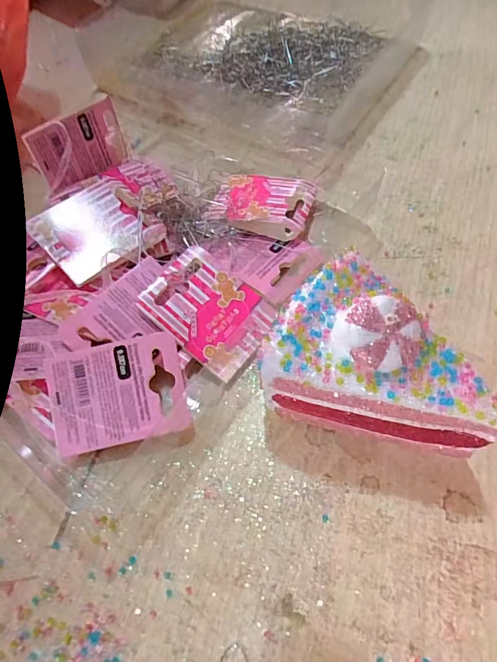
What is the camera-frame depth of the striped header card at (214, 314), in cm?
21.0
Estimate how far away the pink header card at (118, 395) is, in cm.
19.1
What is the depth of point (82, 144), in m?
0.253
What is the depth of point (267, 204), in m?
0.243
